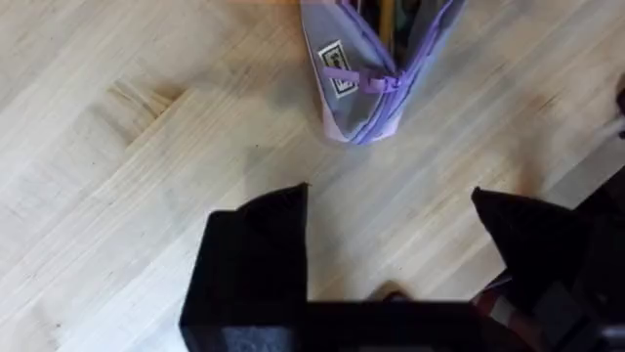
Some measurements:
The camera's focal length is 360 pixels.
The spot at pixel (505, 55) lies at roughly 35 cm from the camera.
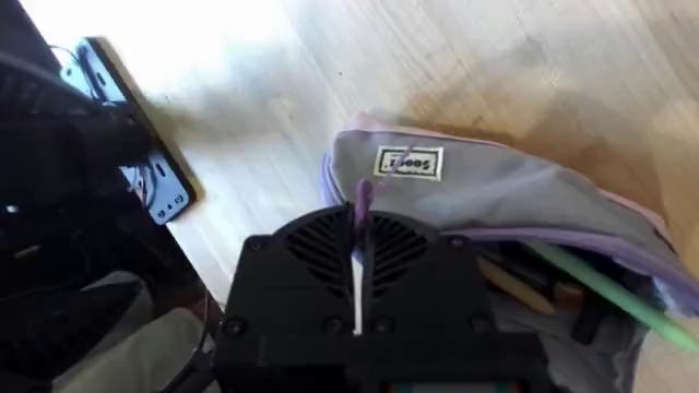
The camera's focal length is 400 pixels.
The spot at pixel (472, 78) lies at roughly 27 cm from the camera.
